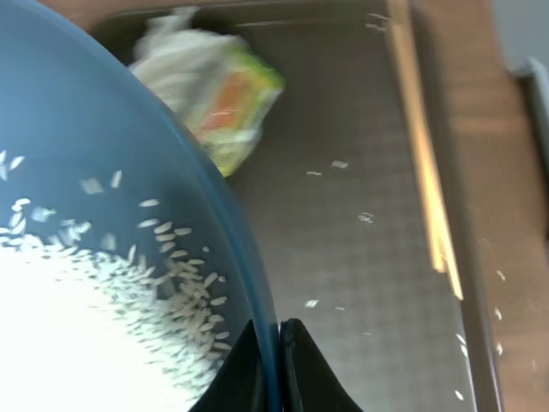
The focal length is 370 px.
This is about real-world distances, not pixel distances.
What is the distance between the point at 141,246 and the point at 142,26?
0.831ft

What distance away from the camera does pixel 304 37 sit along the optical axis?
0.32 metres

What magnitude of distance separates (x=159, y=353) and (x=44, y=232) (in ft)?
0.20

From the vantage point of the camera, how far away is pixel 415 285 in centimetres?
30.3

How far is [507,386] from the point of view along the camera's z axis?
0.30m

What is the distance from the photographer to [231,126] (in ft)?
0.98

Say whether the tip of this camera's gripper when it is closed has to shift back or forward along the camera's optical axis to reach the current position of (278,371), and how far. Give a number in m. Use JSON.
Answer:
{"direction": "back", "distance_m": 0.026}

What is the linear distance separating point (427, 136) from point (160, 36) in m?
0.23

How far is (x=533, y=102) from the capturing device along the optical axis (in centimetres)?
33.0

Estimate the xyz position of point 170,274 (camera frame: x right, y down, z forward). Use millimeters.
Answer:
(-35, 23, 126)

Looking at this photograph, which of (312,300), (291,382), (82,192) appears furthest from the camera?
(312,300)

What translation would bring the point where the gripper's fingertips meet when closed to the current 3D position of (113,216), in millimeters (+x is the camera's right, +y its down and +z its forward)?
(-54, -30, 33)

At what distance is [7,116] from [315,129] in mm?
227

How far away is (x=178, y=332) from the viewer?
0.12 meters

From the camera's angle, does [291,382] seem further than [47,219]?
No

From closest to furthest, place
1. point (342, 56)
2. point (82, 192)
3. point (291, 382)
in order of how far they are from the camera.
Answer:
point (291, 382), point (82, 192), point (342, 56)

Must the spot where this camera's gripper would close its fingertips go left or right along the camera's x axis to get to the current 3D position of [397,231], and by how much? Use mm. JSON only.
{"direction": "right", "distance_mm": 103}

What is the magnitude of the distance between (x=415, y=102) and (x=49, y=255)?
0.962 feet

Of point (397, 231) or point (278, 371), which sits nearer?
point (278, 371)

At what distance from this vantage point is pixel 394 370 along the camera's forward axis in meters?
0.29

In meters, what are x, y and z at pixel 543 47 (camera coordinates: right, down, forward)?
(0.212, -0.125, 0.293)

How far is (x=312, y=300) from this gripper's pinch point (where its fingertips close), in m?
0.21

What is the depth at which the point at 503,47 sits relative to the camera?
13.11 inches

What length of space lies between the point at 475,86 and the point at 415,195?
0.384 feet

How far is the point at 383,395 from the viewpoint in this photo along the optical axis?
29.1 centimetres

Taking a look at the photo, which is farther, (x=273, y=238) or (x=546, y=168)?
(x=546, y=168)

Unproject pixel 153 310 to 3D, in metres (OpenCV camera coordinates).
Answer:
(-0.042, 0.036, 0.127)
